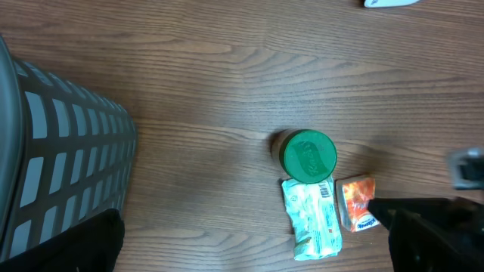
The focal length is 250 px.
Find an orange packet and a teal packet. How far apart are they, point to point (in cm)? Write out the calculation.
Orange packet: at (355, 188), depth ≈ 35.9 cm
Teal packet: at (308, 197), depth ≈ 35.7 cm
Gap across the image ≈ 7.2 cm
Depth gap = 35.9 - 35.7 = 0.2 cm
Distance = √(gap across the image² + depth gap²) = √(7.2² + 0.2²) = 7.2 cm
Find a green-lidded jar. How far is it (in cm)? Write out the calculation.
Pixel: (305, 155)
Edges: (304, 130), (304, 182)
Size in pixels = 182 - 130 = 52 px
Actual size ≈ 6.2 cm
Distance from the camera = focal length · actual size / size in pixels = 250 · 6.2 / 52 = 29.8 cm
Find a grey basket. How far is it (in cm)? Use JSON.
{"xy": [69, 133], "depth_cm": 15.9}
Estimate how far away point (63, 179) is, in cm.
16.0
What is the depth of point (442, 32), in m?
0.384
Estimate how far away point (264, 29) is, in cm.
37.0
